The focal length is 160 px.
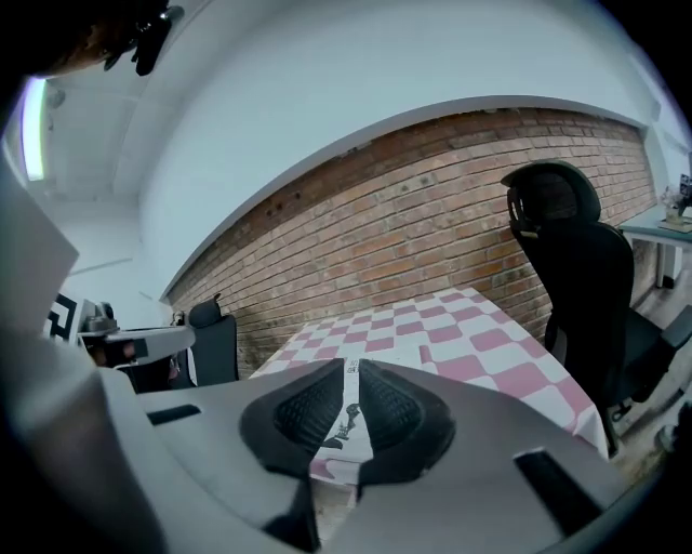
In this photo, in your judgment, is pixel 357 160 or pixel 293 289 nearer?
pixel 357 160

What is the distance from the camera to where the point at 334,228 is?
2.312 ft

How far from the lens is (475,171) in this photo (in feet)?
1.593

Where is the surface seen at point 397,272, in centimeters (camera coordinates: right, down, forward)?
(20.7, -2.1, 67.0)

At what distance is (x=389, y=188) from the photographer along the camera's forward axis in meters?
0.603

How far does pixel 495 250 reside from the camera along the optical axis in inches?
20.88

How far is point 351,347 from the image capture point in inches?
19.09

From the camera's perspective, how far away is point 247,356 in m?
1.147

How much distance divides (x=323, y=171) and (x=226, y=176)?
0.527m

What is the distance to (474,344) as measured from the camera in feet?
0.966

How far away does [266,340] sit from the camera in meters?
1.007

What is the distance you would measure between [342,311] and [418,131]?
87.3 centimetres

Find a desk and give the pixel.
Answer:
[660,233]

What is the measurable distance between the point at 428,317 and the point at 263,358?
1.177 m

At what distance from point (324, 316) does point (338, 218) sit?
0.485 metres

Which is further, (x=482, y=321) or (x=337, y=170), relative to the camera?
(x=337, y=170)

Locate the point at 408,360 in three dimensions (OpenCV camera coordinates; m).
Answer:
(0.136, 0.190, 0.335)

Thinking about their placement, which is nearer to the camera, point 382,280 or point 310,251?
point 382,280
